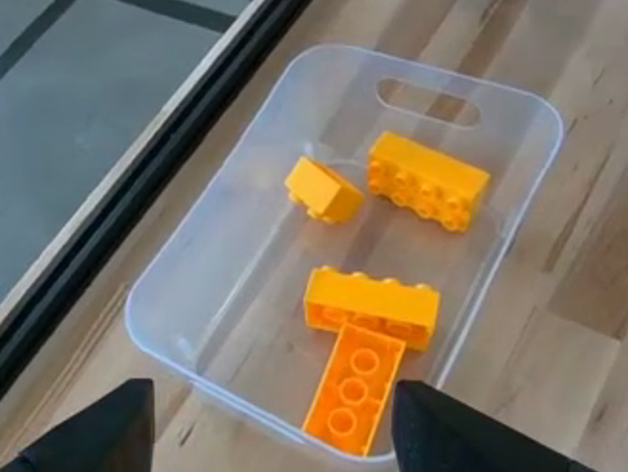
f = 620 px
the yellow block located at [323, 192] length estimate	4.5 centimeters
the yellow-orange block located at [424, 180] grip opening	3.4 centimeters
the yellow block located at [323, 192] measured width	2.6 centimeters
approx. length of the yellow-orange block located at [424, 180]	6.6 centimeters
